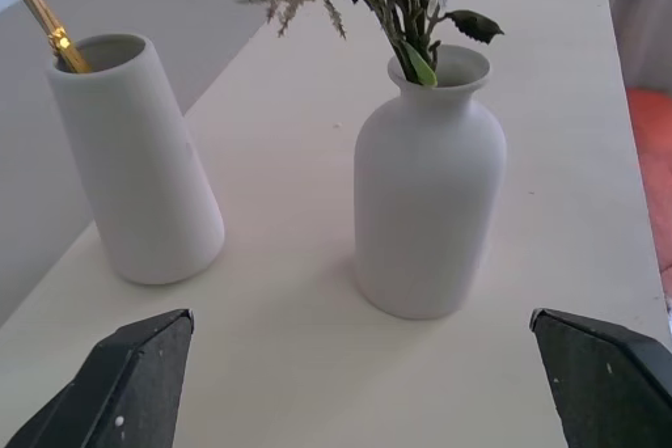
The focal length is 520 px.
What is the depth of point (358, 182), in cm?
27.0
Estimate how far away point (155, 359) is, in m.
0.081
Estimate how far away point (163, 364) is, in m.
0.085
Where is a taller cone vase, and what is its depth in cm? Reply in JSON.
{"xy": [138, 157], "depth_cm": 27.9}
